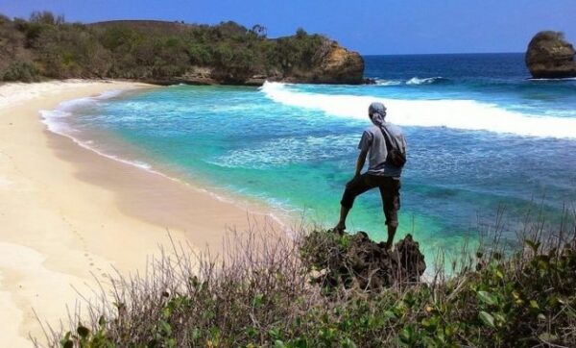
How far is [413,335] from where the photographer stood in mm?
2938

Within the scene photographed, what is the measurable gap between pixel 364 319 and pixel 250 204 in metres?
6.72

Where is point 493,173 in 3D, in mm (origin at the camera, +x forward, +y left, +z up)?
(12055, -4502, 10)

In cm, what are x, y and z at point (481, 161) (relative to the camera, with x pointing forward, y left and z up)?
(1346, -472, 29)

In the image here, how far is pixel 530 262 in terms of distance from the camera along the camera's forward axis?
11.6ft

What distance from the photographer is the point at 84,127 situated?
20141mm

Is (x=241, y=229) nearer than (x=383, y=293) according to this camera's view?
No

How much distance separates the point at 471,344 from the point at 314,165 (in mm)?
10673

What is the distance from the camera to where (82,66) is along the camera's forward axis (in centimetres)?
4747

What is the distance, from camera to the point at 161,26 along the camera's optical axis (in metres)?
70.4

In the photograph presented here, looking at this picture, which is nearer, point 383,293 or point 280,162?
point 383,293

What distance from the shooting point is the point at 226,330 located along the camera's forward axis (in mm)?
3309

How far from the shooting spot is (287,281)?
3943 millimetres

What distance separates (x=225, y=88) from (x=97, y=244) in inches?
1581

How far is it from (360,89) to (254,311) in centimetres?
4336

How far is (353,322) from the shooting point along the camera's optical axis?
129 inches

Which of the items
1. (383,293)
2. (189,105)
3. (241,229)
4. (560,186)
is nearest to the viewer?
(383,293)

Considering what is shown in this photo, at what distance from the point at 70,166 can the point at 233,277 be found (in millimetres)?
10399

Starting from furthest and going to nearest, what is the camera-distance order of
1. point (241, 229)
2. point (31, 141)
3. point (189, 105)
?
point (189, 105)
point (31, 141)
point (241, 229)

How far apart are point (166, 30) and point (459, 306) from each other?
226 ft

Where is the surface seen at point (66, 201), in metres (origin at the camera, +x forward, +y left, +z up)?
(9.82, 3.94, -0.49)

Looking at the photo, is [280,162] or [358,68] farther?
[358,68]

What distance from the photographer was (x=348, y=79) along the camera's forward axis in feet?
191
